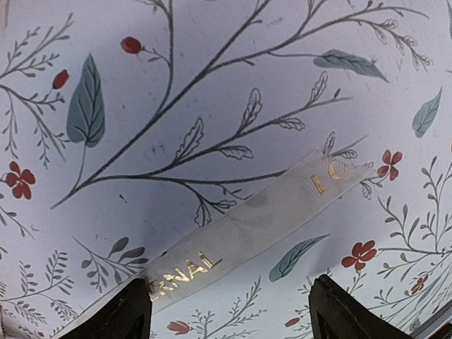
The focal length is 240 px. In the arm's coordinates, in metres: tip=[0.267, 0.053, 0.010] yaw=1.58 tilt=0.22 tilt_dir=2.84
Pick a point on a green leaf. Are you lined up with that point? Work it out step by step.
Green leaf: pixel (85, 126)
Going straight down, the gripper lands at: (229, 285)
Offset right in the image ≈ -0.050 m
Offset up in the image ≈ 0.070 m
Image right, in the arm's axes = (cos(yaw), sin(yaw)) = (cos(1.58), sin(1.58)) = (-0.009, 1.000)
Image up, in the arm's axes = (-sin(yaw), cos(yaw)) = (-1.000, -0.009)
Move = offset right × image right + offset up × image up = -0.050 × (-0.009, 1.000) + 0.070 × (-1.000, -0.009) = (-0.070, -0.051) m
Goal = tip + move = (0.267, 0.053) + (-0.070, -0.051) = (0.197, 0.002) m
Distance to move = √((-0.070)² + (-0.051)²) = 0.087 m
Lined up (within 0.02 m)? 0.087 ≥ 0.02, so no
